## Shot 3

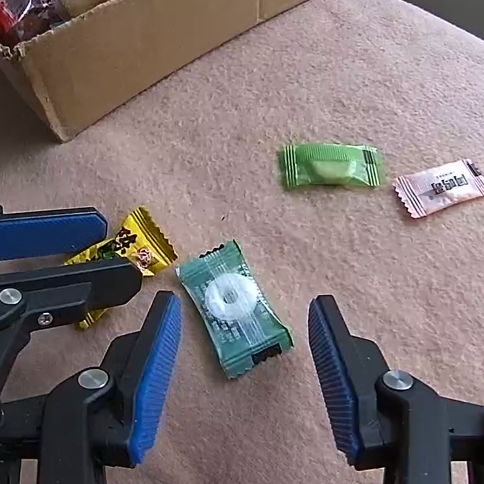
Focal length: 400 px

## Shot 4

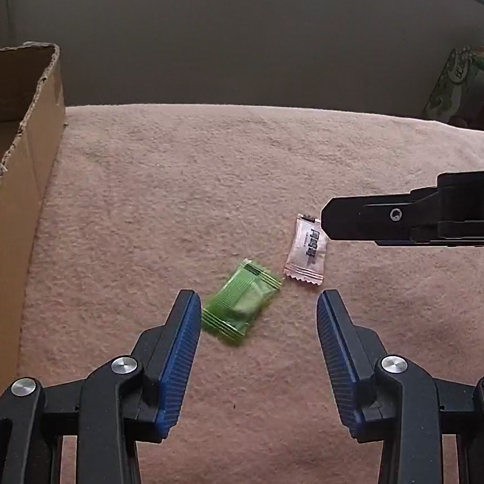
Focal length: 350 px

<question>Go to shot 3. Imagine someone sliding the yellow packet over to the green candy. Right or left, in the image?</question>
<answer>Right</answer>
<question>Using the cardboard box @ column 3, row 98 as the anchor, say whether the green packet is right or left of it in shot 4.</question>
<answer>Right</answer>
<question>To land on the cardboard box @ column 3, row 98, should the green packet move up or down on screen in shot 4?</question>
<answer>Up</answer>
